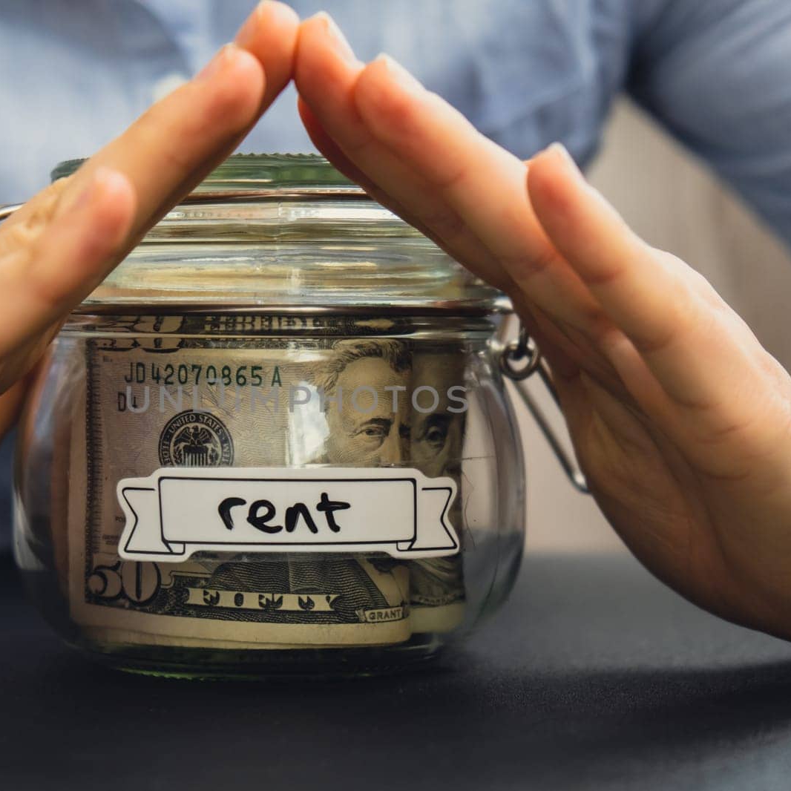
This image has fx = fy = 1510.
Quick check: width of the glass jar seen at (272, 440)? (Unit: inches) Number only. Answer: 4.2
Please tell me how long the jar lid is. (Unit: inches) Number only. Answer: 3.7
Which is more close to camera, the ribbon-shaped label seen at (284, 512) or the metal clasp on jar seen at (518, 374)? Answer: ribbon-shaped label
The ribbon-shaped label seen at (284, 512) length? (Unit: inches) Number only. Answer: 2.4
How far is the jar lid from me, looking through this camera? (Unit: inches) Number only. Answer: 11.9
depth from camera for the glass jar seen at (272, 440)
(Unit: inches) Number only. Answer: 11.5
